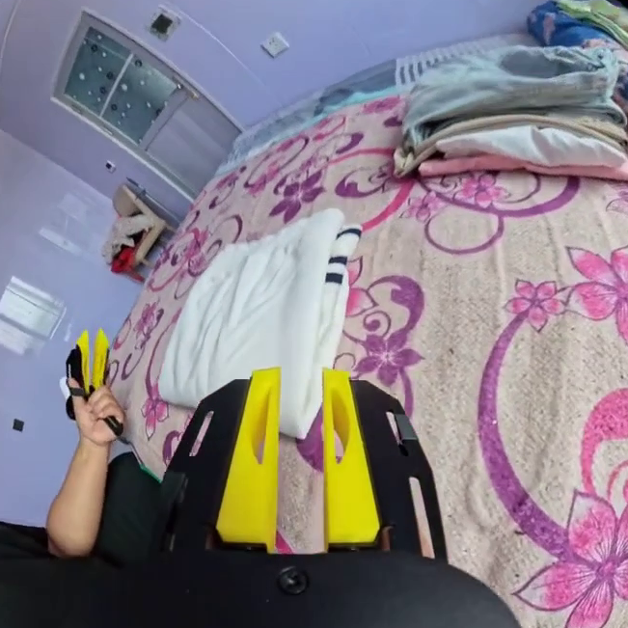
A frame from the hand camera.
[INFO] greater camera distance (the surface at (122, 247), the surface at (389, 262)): the surface at (122, 247)
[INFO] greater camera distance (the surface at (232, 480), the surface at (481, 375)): the surface at (481, 375)
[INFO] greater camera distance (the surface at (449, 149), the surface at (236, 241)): the surface at (236, 241)
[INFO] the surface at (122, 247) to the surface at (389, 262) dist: 274.9 centimetres
